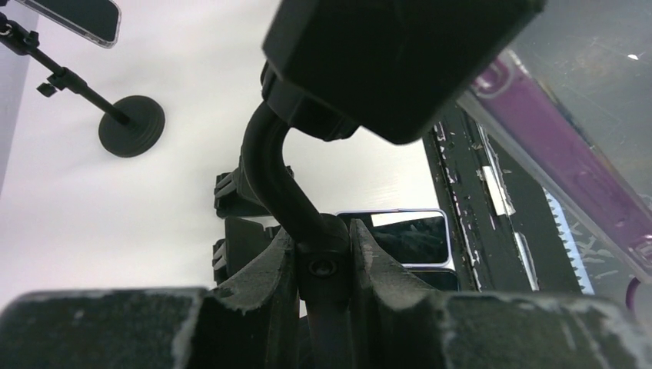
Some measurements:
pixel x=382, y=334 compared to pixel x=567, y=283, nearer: pixel x=382, y=334
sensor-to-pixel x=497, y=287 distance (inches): 15.9
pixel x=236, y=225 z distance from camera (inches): 14.8
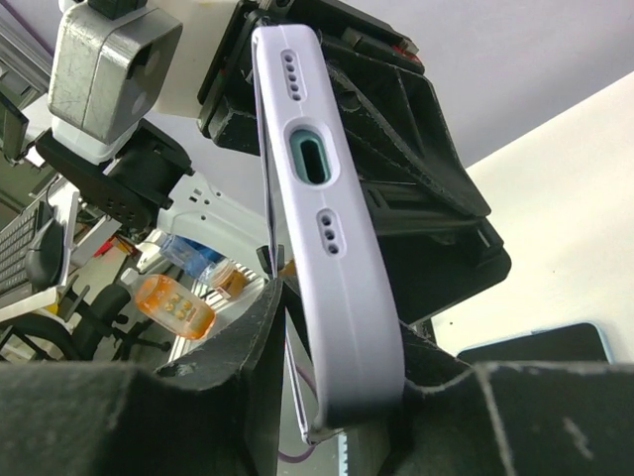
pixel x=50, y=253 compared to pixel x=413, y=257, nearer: pixel x=413, y=257
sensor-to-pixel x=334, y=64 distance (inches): 7.1
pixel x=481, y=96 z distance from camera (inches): 26.8
